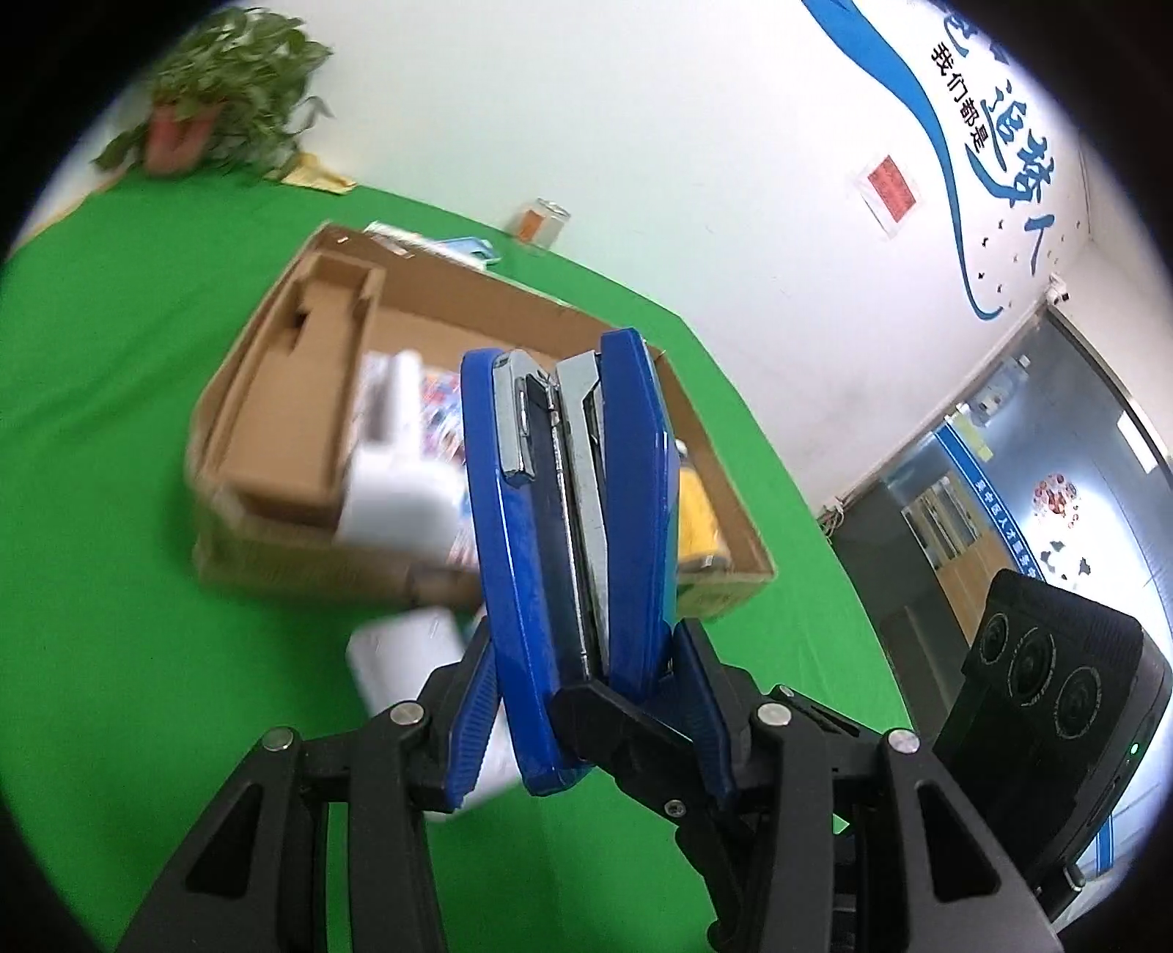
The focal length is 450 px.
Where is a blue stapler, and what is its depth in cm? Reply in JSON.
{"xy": [568, 448], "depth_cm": 14.3}
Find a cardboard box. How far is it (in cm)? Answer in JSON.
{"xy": [266, 448], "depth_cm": 21.0}
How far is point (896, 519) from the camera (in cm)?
204.9
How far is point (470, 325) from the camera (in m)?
0.463
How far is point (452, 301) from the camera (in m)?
0.434
